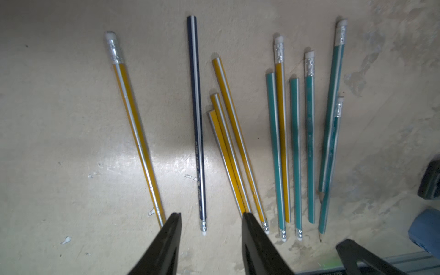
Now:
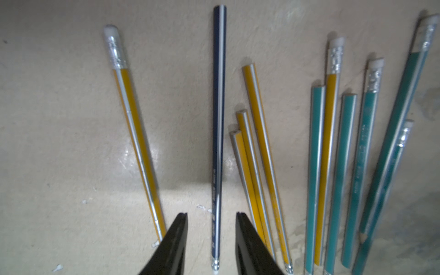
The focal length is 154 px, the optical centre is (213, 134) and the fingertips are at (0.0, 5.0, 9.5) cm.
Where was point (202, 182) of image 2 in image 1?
[187, 154]
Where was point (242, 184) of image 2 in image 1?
[220, 154]
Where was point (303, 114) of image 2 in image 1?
[262, 95]
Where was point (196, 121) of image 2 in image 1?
[179, 104]
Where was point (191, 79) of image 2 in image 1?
[173, 71]
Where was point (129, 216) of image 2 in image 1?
[128, 188]
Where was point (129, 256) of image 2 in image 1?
[129, 225]
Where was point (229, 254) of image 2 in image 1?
[215, 218]
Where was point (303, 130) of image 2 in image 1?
[263, 107]
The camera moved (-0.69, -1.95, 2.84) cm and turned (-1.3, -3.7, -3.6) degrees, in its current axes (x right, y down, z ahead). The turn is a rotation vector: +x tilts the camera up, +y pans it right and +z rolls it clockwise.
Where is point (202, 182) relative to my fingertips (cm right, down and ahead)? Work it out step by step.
Match in image 1: (187, 154)
Lens distortion: small
Without the rotation = (187, 154) rotated by (1.3, 3.7, 3.6) degrees = (196, 149)
Shift in y = 149 - 182 = -33 px
Pixels from centre = 149 - 134 = 15 px
Depth = (focal length · move down - pixels from centre · move ahead) / shift = (154 · (-1.95) - 15 · 2.84) / (-33) = (-300.3 - 42.6) / (-33) = -342.9 / (-33) = 10.4 cm
Right of the camera ≈ -0.8 cm
Down from the camera ≈ 3.0 cm
From the fingertips = (right, down, depth) - fingertips = (-0.8, 3.0, 10.4) - (0.0, 5.0, 9.5) = (-0.8, -2.0, 0.9) cm
Between the fingers? no
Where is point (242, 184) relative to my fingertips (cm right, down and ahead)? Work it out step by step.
Match in image 1: (220, 154)
Lens distortion: small
Without the rotation = (220, 154) rotated by (1.3, 3.7, 3.6) degrees = (229, 151)
Shift in y = 151 - 184 = -33 px
Pixels from centre = 151 - 134 = 17 px
Depth = (focal length · move down - pixels from centre · move ahead) / shift = (154 · (-1.95) - 17 · 2.84) / (-33) = (-300.3 - 48.28) / (-33) = -348.58 / (-33) = 10.6 cm
Right of the camera ≈ 2.0 cm
Down from the camera ≈ 3.2 cm
From the fingertips = (right, down, depth) - fingertips = (2.0, 3.2, 10.6) - (0.0, 5.0, 9.5) = (2.0, -1.8, 1.1) cm
Between the fingers? no
